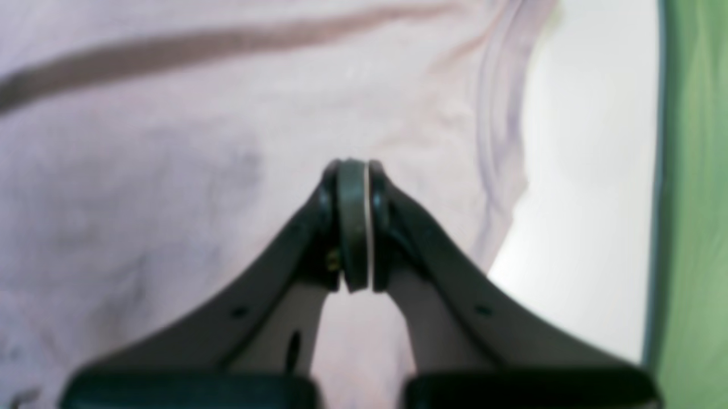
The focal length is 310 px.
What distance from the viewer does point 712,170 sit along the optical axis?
23.0 cm

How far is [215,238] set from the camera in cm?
17.0

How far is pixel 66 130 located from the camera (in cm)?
15.9

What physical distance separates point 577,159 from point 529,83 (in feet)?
0.203

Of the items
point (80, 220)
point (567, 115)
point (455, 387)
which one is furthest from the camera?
point (567, 115)

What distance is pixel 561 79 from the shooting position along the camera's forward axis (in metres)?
0.213

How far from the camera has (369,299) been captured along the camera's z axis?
0.604ft

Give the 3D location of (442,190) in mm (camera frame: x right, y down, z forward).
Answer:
(49, -9, 195)

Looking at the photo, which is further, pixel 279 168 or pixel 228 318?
pixel 279 168

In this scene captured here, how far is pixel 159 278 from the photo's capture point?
16.6 centimetres

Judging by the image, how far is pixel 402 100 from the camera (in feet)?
0.630

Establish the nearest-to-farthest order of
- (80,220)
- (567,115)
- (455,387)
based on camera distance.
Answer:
(455,387) < (80,220) < (567,115)

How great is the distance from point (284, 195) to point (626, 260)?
0.238 m

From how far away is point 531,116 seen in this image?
0.683 ft

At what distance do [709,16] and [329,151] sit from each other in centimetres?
31.4

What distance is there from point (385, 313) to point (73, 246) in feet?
0.559

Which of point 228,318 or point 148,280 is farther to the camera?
point 148,280

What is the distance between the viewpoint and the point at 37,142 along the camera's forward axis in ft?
0.513

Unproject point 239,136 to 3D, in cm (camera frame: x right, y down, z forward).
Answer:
(-7.0, -3.9, 17.4)

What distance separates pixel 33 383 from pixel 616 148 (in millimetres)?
376

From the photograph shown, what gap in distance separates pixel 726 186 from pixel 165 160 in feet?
1.276

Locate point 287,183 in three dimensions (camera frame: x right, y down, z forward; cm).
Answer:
(-4.4, -1.2, 17.7)
